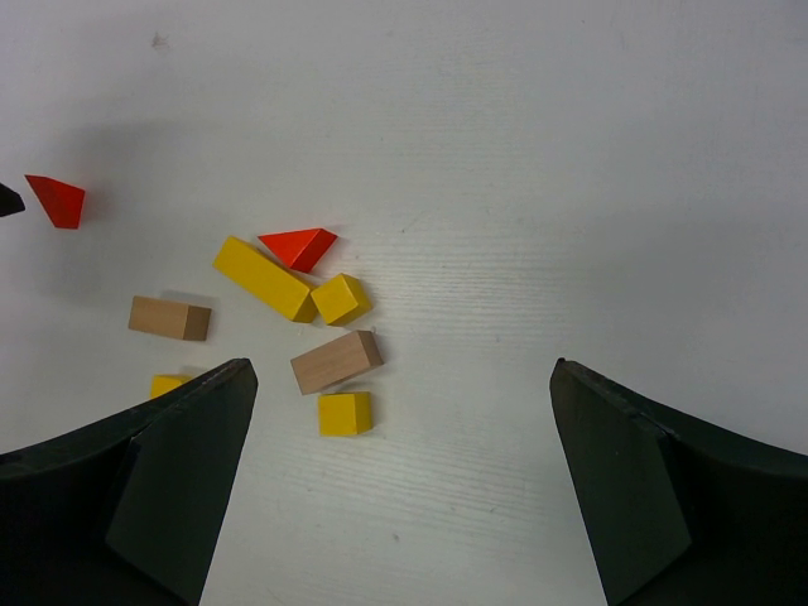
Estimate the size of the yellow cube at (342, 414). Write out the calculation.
Physical size ≈ 3.1 cm
Endpoints: (320, 415), (370, 413)
Apparent size = sqrt((370 - 320)^2 + (415 - 413)^2) = 50 px
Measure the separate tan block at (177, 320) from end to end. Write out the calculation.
Physical size ≈ 5.5 cm
Endpoints: (132, 311), (207, 326)
Apparent size = sqrt((207 - 132)^2 + (326 - 311)^2) = 76 px
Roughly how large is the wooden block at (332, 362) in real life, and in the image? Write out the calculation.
Physical size ≈ 5.4 cm
Endpoints: (296, 378), (375, 344)
Apparent size = sqrt((375 - 296)^2 + (378 - 344)^2) = 86 px
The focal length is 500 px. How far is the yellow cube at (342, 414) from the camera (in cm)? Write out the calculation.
Distance from the camera = focal length * physical size / apparent size = 500 * 3.1 / 50 = 31.0 cm
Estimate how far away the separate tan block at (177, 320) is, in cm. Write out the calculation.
Distance from the camera = focal length * physical size / apparent size = 500 * 5.5 / 76 = 36.2 cm
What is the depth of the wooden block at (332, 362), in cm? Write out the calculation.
Distance from the camera = focal length * physical size / apparent size = 500 * 5.4 / 86 = 31.4 cm
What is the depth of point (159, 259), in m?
0.382
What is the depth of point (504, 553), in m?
0.289
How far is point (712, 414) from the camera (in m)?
0.265
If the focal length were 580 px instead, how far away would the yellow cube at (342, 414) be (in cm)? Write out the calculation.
Distance from the camera = focal length * physical size / apparent size = 580 * 3.1 / 50 = 36.0 cm
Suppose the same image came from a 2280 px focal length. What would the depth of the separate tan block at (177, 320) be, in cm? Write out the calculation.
Distance from the camera = focal length * physical size / apparent size = 2280 * 5.5 / 76 = 165.0 cm
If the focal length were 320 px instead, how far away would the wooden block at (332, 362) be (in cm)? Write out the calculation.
Distance from the camera = focal length * physical size / apparent size = 320 * 5.4 / 86 = 20.1 cm
